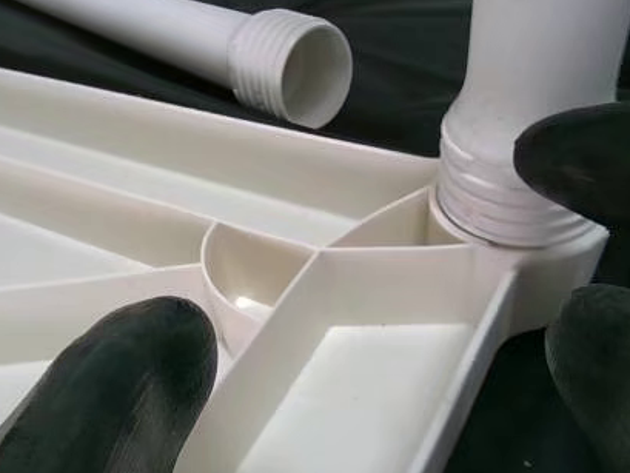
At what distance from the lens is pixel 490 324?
0.523 ft

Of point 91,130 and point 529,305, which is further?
point 91,130

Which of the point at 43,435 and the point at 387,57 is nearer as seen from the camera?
the point at 43,435

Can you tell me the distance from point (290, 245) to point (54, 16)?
0.306 metres

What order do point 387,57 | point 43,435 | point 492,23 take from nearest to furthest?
point 43,435
point 492,23
point 387,57

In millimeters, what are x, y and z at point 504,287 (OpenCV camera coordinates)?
(51, 14, 164)

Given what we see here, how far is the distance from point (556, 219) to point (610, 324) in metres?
0.083

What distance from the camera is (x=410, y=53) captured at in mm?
353

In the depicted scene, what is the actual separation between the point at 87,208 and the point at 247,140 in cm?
6.1

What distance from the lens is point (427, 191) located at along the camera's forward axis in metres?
0.187

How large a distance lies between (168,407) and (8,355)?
121 mm

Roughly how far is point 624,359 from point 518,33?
91 millimetres

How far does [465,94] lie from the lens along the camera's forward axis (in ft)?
0.541

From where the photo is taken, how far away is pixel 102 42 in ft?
1.250

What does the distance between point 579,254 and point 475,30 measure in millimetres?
65

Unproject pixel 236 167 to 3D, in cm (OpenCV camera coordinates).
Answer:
(-2.9, -2.6, 23.9)

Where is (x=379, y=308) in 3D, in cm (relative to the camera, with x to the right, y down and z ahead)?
(1.9, 2.1, 17.9)

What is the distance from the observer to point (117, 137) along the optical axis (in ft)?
0.842

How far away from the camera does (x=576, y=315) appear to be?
0.300 ft

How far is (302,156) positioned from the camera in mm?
223

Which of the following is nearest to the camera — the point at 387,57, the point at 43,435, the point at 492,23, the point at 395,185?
the point at 43,435

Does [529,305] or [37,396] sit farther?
[529,305]

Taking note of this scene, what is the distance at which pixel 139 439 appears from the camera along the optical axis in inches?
2.74
